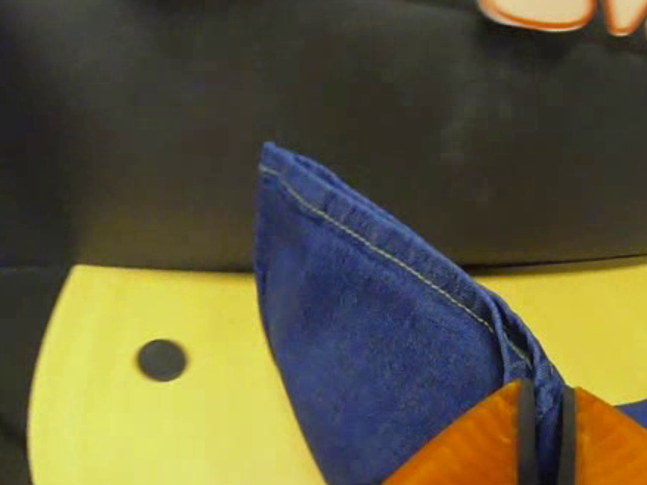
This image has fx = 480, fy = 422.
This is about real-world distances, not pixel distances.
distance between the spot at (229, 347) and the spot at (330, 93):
28 cm.
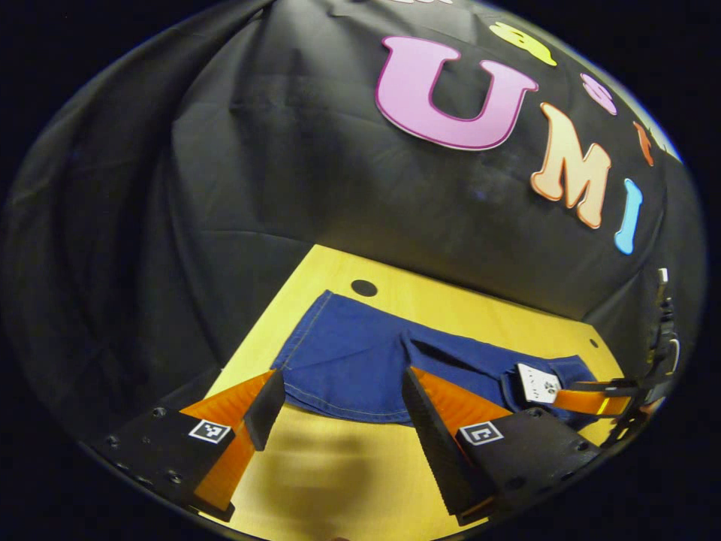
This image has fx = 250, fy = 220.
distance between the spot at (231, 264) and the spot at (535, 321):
83 cm.
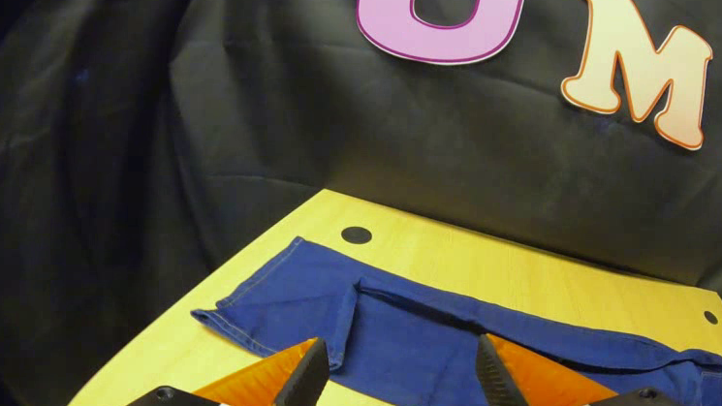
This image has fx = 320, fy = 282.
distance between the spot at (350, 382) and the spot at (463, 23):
57 cm.
